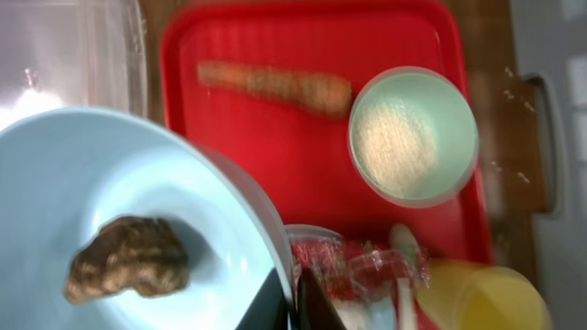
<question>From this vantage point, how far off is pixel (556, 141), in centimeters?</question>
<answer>Close to 31.4 cm.</answer>
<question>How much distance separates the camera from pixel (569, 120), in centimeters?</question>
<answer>29.9 cm from the camera.</answer>
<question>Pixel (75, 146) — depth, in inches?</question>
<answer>Looks like 4.4 in.</answer>
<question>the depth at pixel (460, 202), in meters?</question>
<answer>Its depth is about 0.331 m.</answer>
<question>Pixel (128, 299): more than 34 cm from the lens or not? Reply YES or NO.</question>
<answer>NO.</answer>
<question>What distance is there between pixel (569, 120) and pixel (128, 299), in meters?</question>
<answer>My estimate is 0.386 m.</answer>
